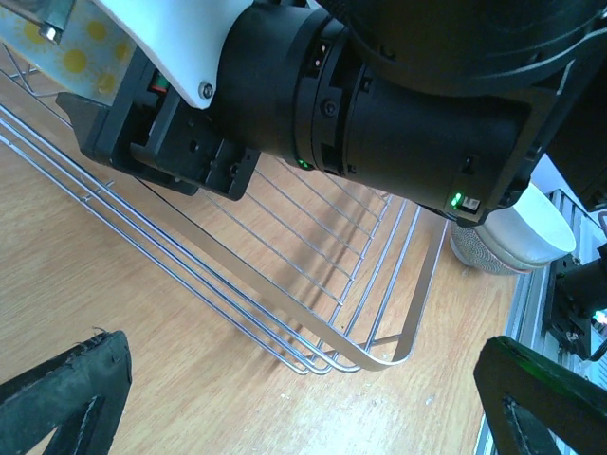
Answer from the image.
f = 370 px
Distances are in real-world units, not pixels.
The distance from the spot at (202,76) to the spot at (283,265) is 22 centimetres.
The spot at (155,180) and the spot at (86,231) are 14 centimetres apart.
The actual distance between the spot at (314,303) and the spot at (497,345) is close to 24 centimetres.
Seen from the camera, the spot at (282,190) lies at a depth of 38 centimetres.
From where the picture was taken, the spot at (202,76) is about 12 centimetres away.
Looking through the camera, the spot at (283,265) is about 33 centimetres away.
